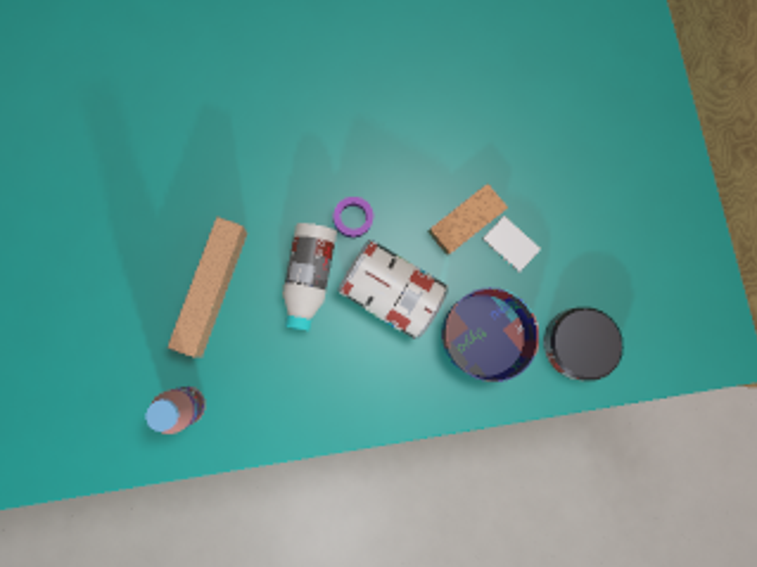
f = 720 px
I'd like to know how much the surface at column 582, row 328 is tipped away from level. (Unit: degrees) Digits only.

0

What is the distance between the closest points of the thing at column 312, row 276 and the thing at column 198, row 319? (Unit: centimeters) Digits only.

5.8

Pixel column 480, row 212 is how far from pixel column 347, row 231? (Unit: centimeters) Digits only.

16.3

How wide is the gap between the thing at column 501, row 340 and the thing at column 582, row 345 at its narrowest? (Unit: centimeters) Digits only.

2.2

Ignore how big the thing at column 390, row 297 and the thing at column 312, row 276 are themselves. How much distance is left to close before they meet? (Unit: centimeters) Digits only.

1.4

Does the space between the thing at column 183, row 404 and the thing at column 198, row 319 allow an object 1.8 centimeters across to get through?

yes

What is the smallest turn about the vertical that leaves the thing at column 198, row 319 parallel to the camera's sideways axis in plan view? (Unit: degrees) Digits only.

72

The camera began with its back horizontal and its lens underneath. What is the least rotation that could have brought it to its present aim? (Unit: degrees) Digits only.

7

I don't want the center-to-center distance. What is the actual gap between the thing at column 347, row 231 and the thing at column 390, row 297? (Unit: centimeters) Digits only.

1.4

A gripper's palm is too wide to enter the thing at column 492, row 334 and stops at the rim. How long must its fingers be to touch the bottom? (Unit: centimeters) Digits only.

4.5

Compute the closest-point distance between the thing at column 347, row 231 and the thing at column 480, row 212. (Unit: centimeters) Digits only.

6.9

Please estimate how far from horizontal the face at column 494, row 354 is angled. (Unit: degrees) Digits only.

0

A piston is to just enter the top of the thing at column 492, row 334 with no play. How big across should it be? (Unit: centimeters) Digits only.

10.2

